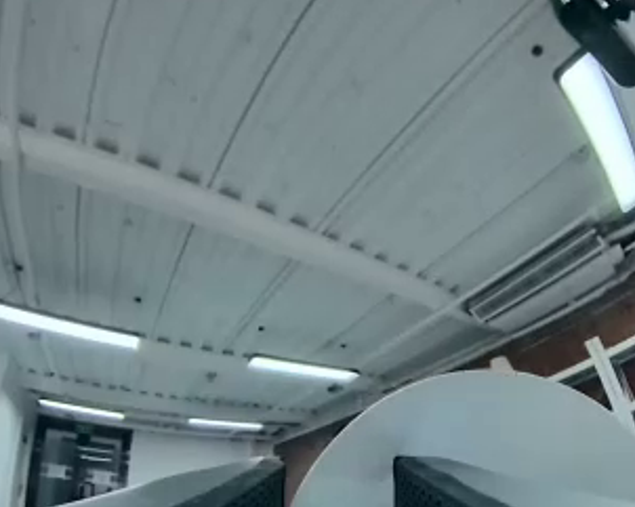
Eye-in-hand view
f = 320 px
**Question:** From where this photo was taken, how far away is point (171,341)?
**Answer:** Approx. 3172 millimetres

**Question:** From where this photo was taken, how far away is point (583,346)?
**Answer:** Approx. 2351 millimetres

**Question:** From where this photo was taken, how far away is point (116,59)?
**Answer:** Approx. 1249 millimetres

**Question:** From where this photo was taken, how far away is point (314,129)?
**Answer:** Approx. 1631 millimetres

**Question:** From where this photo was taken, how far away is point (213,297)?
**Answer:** Approx. 2628 millimetres

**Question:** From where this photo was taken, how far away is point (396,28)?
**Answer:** Approx. 1266 millimetres

